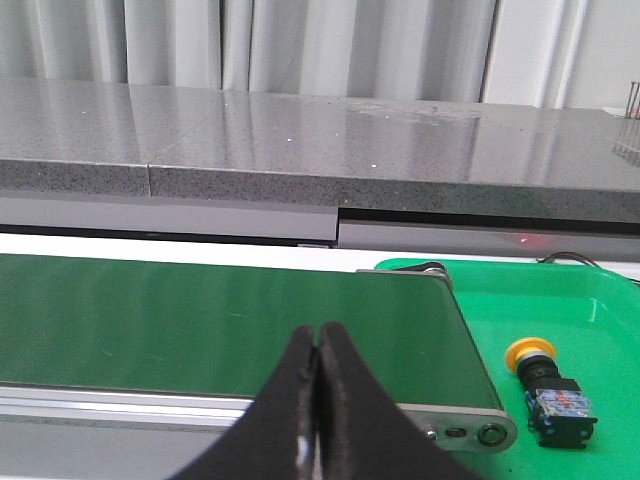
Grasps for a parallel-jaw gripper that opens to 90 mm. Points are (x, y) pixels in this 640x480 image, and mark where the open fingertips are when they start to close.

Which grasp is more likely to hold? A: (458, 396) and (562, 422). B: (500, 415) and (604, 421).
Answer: B

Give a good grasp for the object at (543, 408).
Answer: [[494, 387], [597, 410]]

